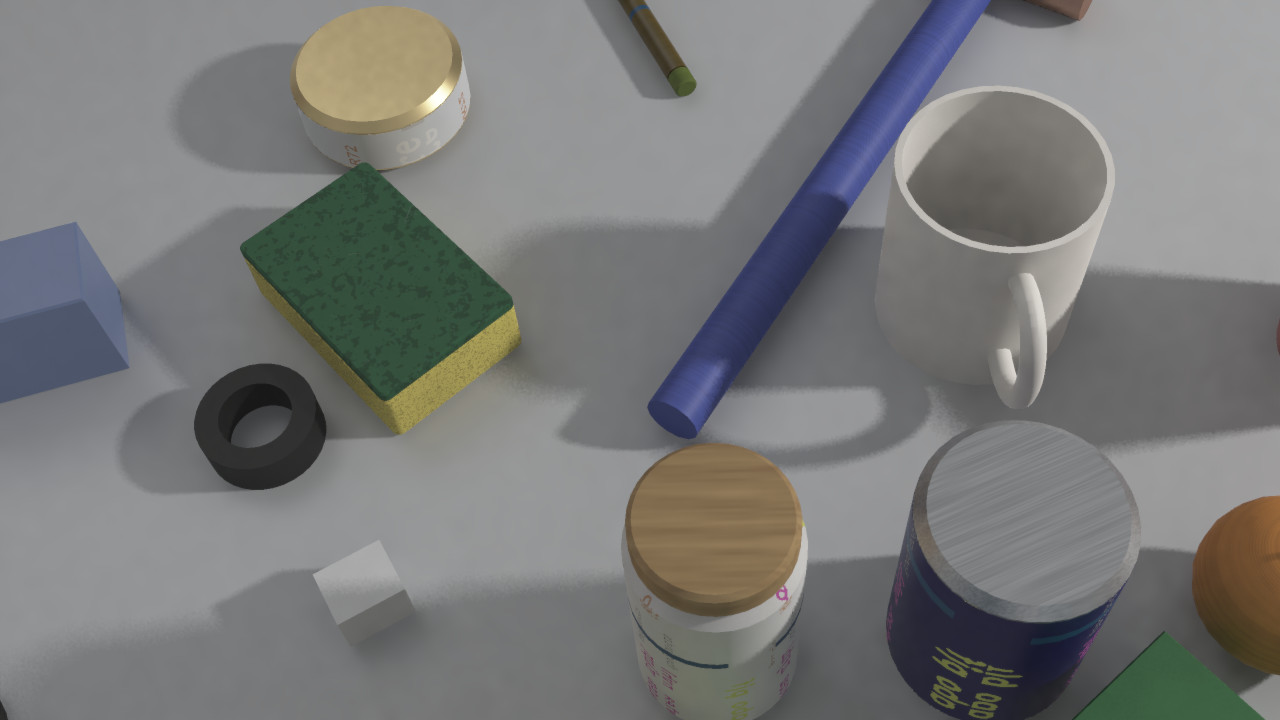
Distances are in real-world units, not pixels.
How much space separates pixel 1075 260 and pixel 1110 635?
0.147 m

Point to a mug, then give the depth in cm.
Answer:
(998, 197), 64.3 cm

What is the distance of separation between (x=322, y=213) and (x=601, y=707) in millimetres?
257

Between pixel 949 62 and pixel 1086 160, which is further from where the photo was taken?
pixel 949 62

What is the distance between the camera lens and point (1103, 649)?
22.00 inches

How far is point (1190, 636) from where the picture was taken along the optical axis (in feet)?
1.836

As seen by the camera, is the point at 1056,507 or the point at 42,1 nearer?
the point at 1056,507

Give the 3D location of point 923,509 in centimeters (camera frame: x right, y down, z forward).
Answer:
(9.4, 4.9, 47.5)

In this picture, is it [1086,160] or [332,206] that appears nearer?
[1086,160]

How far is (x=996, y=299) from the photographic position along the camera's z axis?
57.1 cm

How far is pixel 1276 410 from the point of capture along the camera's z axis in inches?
24.04

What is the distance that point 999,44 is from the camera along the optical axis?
2.401 feet

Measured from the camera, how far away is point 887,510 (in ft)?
1.955

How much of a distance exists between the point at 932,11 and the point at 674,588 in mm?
383

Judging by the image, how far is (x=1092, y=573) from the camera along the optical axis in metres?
0.459

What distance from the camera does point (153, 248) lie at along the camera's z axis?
0.692m

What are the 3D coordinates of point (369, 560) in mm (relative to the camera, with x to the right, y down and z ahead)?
(-108, 80, 572)

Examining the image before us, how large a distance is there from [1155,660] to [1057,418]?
0.144m
